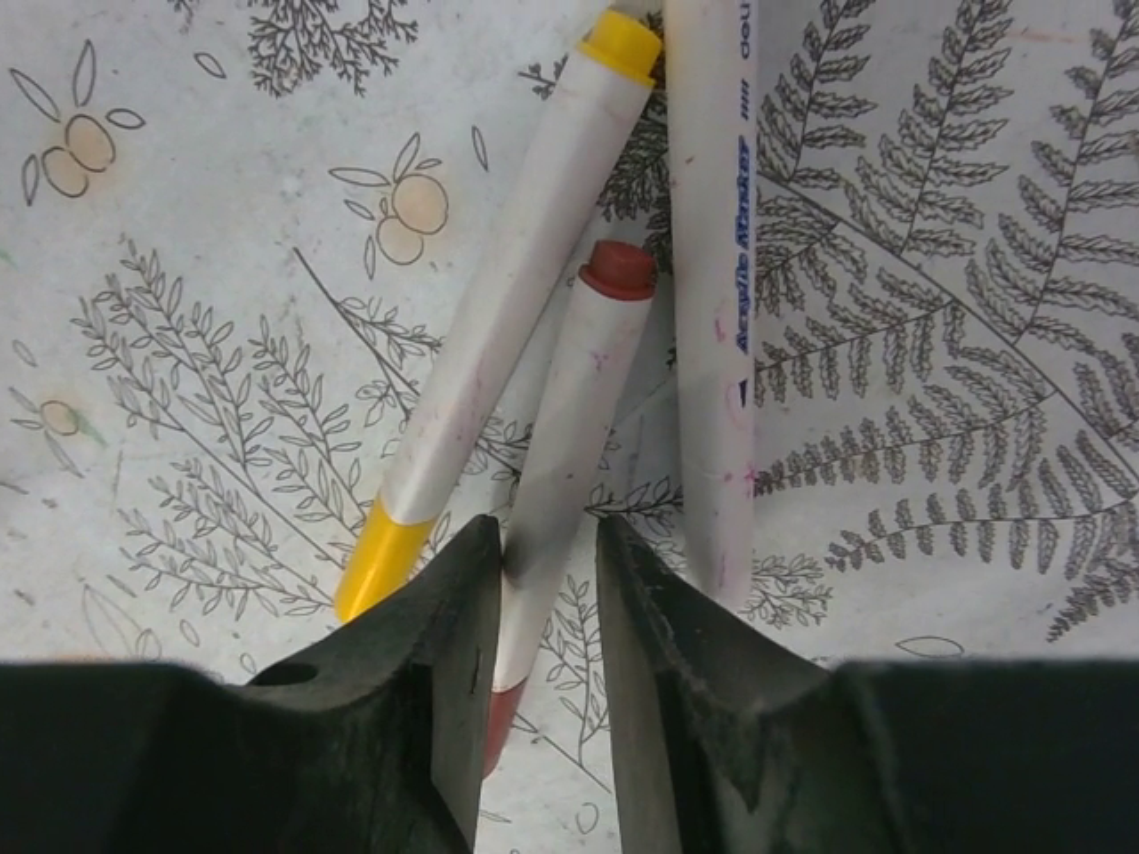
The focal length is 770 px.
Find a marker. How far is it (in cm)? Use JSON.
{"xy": [598, 96], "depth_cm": 11.2}
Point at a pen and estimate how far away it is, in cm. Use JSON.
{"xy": [714, 431], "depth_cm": 12.7}
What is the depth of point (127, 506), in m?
0.168
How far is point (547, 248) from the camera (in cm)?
12.2
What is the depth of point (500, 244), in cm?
12.4
